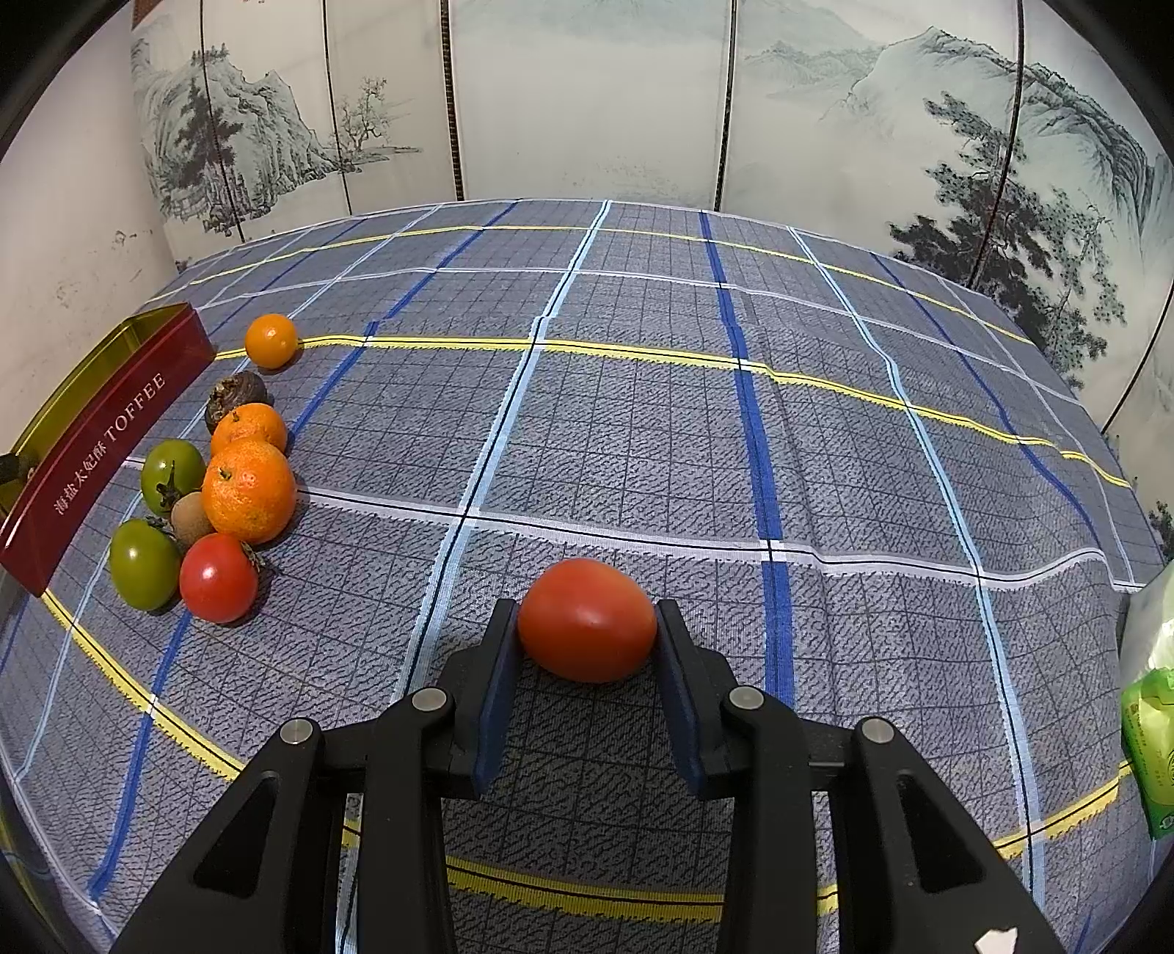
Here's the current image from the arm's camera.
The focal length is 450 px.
If this photo were flipped horizontally, which side would the red tomato at (218, 577) be on, right or left? Right.
From the camera's view, to catch the red tomato at (218, 577) before it topples sideways into the red-orange tomato at (585, 617), put the support on its right or left side? Right.
If a plate must go to the left of both the orange fruit at (250, 492) and the red-orange tomato at (585, 617) in the image, which one must it go beside, the red-orange tomato at (585, 617) or the orange fruit at (250, 492)? The orange fruit.
